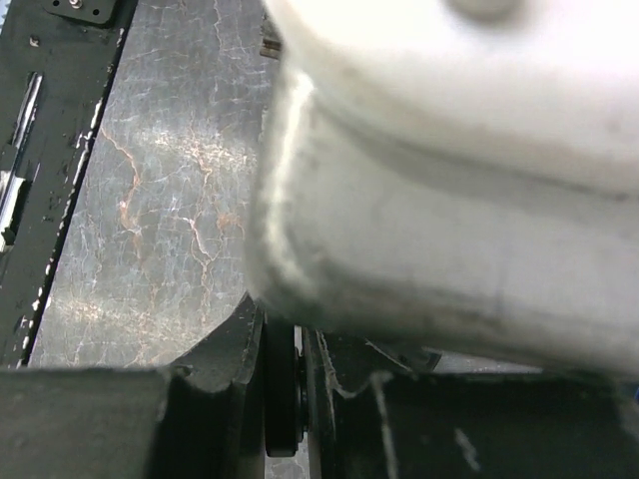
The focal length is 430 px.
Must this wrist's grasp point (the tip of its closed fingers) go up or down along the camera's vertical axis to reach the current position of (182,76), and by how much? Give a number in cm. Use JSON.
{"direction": "up", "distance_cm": 16.7}

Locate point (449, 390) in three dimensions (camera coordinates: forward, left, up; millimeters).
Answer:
(34, -10, -12)

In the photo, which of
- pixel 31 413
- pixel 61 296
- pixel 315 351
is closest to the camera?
pixel 31 413

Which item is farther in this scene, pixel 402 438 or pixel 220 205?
pixel 220 205

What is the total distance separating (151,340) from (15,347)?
124 mm

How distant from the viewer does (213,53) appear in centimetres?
39.0

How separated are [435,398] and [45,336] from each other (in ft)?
1.38

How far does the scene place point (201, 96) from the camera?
38.6 cm

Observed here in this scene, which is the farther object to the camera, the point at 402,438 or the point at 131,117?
the point at 131,117

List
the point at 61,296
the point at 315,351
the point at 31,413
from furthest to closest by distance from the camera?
the point at 61,296
the point at 315,351
the point at 31,413

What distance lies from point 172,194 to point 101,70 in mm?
137

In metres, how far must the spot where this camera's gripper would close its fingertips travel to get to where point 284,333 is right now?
0.04

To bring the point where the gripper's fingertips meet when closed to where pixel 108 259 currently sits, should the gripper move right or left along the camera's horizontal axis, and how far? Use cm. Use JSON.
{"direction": "left", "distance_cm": 17.6}

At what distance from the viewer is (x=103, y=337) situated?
0.36 m

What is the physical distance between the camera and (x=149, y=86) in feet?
1.27

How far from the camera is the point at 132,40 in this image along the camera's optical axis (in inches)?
15.42

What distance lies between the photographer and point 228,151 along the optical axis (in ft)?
1.25

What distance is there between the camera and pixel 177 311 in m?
0.37

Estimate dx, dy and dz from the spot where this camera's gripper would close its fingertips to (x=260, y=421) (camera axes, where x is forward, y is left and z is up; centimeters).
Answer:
(-5.7, 0.1, -2.2)

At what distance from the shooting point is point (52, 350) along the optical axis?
1.191 feet

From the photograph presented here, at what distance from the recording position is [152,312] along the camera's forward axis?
36.7 cm

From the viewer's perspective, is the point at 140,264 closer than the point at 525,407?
No

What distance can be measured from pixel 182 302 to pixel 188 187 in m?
0.10

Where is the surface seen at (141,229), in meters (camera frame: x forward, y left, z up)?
(0.374, 0.159, 0.009)

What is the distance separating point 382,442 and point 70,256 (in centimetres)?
40.2

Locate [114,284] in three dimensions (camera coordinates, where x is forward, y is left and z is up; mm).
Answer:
(369, 181, -40)

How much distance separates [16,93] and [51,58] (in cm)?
4.6
